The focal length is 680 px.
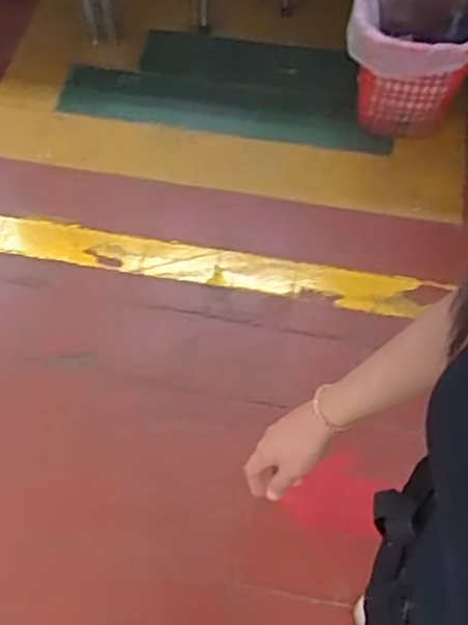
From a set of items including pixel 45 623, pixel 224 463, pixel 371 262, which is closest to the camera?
pixel 45 623

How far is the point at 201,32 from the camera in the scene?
2093 mm

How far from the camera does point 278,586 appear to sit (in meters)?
1.367

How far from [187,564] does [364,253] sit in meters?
0.924

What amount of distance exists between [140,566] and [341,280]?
0.820 meters

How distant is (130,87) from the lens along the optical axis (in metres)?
1.986

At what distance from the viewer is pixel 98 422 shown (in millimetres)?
1548

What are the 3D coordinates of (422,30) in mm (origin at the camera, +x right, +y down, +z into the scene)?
(472, -705, 1770)

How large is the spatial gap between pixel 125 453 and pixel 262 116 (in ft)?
3.366

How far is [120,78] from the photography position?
1979 mm

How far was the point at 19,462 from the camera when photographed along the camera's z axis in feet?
4.919

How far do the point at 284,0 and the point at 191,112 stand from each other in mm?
526

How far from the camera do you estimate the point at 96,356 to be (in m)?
1.620

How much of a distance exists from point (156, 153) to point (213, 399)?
2.438 feet

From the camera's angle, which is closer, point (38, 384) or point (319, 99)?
point (38, 384)

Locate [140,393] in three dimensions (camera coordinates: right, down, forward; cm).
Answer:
(-22.2, 19.2, 158.6)

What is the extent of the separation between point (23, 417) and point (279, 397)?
0.601m

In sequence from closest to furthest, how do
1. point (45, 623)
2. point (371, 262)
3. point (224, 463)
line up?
point (45, 623)
point (224, 463)
point (371, 262)

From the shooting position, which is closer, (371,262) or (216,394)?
(216,394)

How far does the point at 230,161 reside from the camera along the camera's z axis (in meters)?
1.928

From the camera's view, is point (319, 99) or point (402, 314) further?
point (319, 99)

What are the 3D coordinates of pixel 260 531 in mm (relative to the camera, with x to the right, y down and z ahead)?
(58, 473, 1440)

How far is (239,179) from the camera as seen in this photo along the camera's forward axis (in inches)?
75.73
